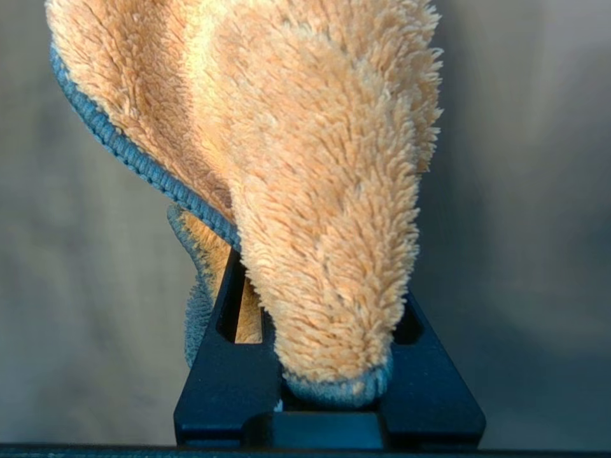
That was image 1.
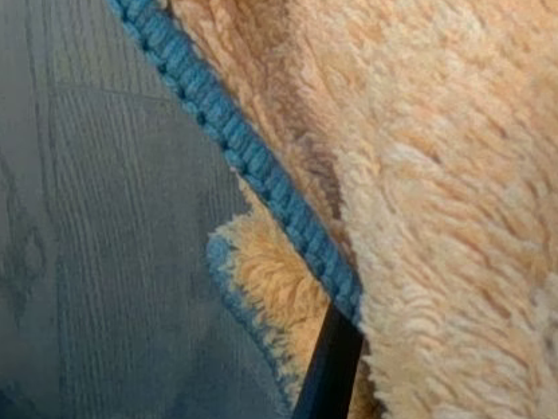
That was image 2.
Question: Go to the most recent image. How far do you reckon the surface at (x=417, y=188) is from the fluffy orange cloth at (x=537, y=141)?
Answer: Roughly 10 mm.

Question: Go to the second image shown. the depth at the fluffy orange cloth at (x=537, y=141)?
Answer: Roughly 62 mm.

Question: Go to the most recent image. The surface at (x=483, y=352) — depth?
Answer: Roughly 64 mm.

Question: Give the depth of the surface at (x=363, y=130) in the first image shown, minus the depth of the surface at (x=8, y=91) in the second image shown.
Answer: -386 mm.

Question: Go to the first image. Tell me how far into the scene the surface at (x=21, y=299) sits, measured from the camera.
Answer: Roughly 139 mm.

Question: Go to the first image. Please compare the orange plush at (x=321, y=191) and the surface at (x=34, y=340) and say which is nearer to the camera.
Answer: The orange plush at (x=321, y=191).

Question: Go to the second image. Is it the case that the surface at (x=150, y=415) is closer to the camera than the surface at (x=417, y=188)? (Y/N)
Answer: N.

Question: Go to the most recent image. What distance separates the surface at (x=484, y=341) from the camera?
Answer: Roughly 64 mm.

